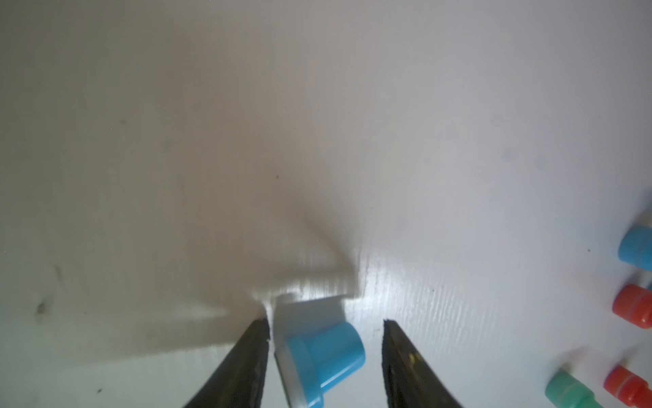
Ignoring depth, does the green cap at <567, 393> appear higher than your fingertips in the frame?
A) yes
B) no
B) no

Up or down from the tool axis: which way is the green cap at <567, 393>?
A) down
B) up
A) down

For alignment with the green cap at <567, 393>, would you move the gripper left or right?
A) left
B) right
B) right

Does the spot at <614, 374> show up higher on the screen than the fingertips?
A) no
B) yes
A) no

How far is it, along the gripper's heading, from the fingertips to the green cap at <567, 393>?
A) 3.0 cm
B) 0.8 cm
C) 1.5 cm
A) 3.0 cm

